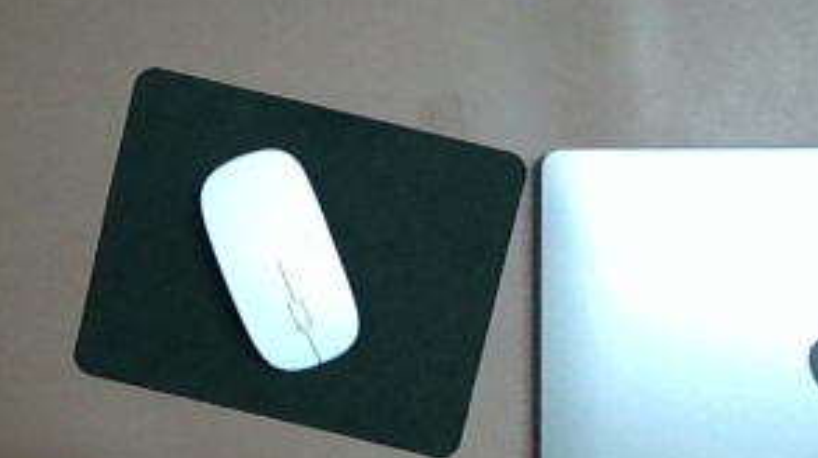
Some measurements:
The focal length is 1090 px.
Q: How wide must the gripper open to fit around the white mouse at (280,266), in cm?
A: The white mouse at (280,266): about 5.8 cm.
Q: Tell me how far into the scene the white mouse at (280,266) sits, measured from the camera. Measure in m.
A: It's roughly 0.535 m from the lens.
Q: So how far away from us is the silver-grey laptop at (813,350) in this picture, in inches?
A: I'd say 21.8 in.
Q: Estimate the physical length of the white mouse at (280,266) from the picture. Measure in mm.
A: Roughly 110 mm at its longest.
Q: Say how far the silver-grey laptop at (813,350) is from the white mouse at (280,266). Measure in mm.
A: Close to 275 mm.
